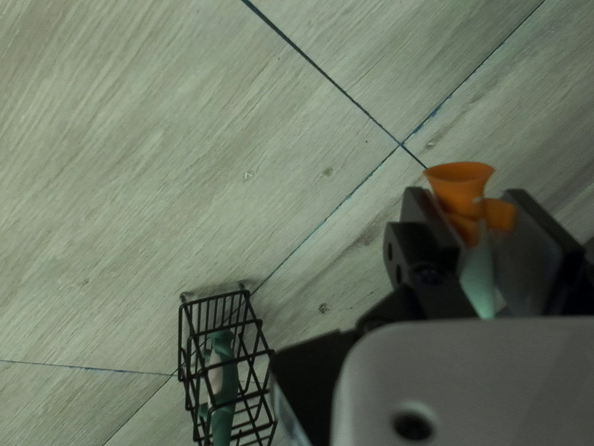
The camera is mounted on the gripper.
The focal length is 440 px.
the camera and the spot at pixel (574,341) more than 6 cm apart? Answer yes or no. Yes
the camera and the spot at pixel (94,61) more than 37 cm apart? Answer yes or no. No
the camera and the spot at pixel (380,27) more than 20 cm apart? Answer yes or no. Yes
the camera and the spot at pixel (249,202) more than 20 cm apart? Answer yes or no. Yes
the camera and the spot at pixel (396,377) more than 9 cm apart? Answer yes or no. No
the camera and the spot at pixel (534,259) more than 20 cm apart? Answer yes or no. No
